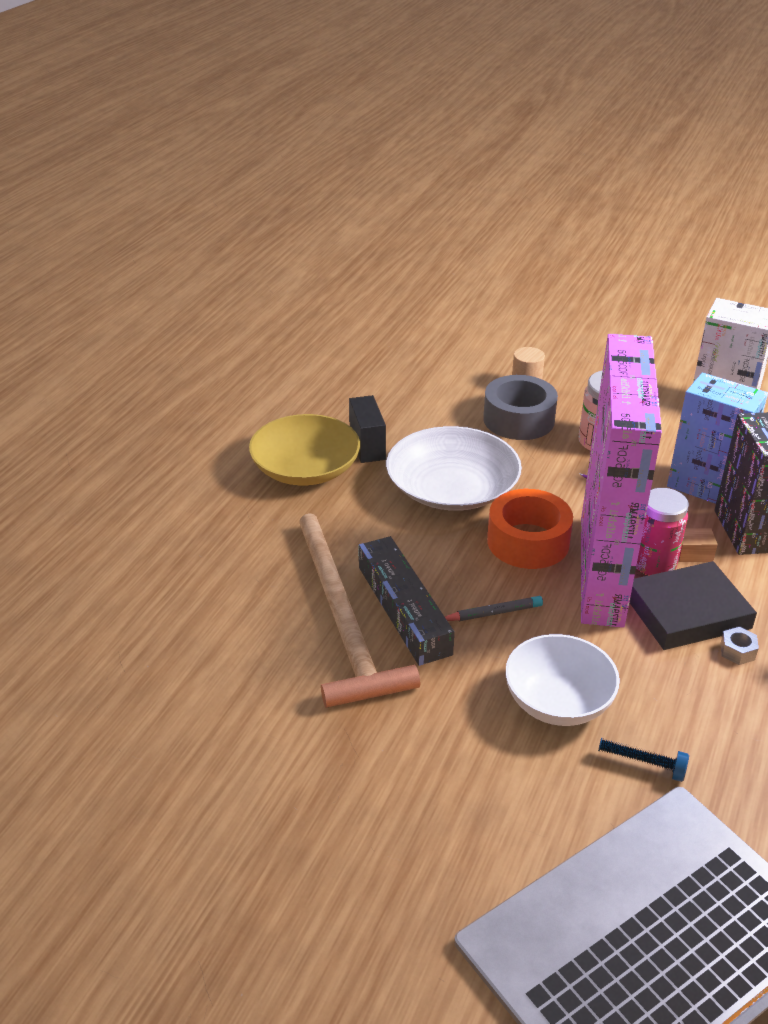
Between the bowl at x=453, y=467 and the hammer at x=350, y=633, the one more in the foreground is the hammer.
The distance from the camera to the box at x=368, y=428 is 5.2 ft.
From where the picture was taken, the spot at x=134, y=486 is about 5.2 ft away.
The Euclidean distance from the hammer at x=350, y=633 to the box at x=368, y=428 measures 1.3 ft.
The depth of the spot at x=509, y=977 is 3.2 ft.
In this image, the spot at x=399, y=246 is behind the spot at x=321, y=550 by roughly 2.5 ft.
